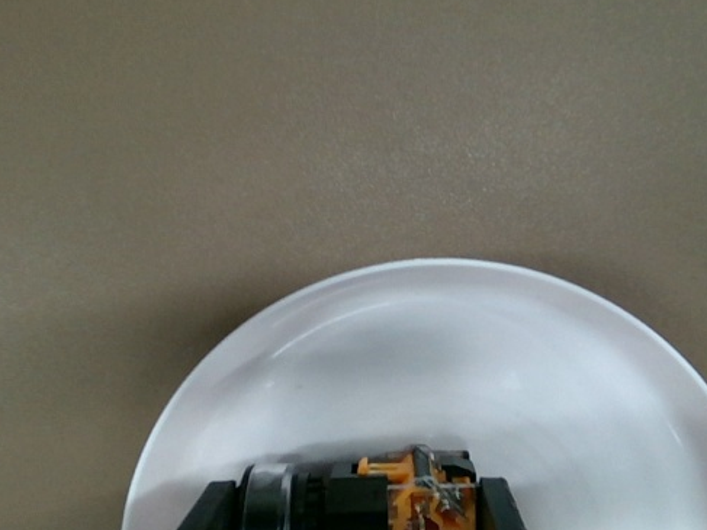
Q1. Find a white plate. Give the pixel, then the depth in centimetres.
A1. (507, 368), 16.6 centimeters

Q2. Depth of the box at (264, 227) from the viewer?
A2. No box in this image.

